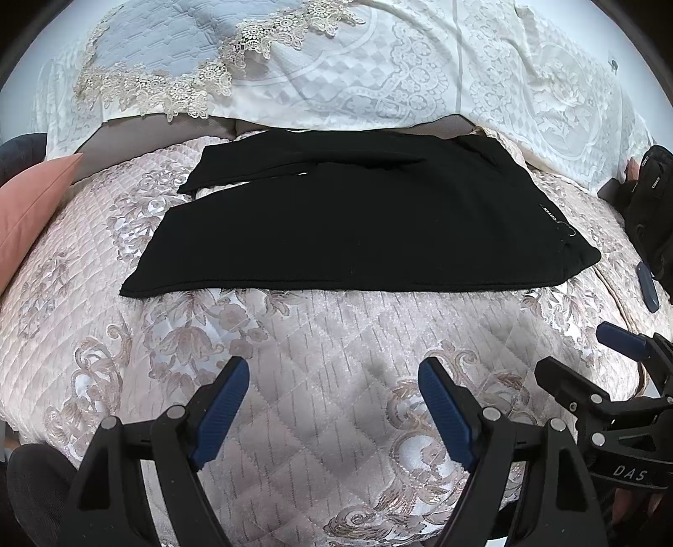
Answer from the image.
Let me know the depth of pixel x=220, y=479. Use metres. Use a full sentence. The camera sees pixel x=220, y=479 at a depth of 0.104m.
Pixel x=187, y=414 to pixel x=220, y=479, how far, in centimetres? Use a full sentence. Going straight from pixel x=187, y=414 to pixel x=220, y=479 covers 7.5cm.
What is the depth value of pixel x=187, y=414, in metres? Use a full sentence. The camera sees pixel x=187, y=414 at a depth of 0.068m.
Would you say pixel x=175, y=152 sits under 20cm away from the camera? no
